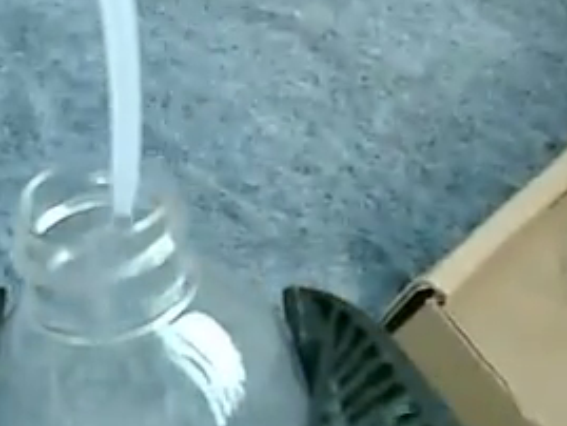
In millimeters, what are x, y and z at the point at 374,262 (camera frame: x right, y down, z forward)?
(21, 11, 229)

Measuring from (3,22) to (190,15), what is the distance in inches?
1.92

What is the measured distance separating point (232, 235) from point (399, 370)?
11.8cm

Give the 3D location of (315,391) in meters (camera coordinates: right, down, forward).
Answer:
(0.003, 0.020, 0.109)

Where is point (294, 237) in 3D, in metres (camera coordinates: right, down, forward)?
(0.002, 0.006, 0.227)

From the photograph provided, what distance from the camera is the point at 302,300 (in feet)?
0.406

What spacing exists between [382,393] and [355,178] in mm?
134

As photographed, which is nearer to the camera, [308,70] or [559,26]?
[308,70]

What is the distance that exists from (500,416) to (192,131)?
3.74 inches

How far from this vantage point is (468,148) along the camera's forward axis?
248 millimetres

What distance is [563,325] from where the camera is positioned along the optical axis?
23.3cm

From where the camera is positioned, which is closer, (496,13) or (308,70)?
(308,70)

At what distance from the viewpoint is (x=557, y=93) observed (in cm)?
26.1

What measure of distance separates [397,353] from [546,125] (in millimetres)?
160

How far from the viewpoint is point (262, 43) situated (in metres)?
0.247

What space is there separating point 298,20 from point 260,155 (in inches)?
1.67

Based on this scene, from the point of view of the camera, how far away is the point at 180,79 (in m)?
0.237

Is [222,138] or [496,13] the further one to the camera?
[496,13]

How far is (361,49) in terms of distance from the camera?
25.2 centimetres

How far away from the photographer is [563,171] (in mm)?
201

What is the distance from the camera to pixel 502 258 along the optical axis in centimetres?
23.5
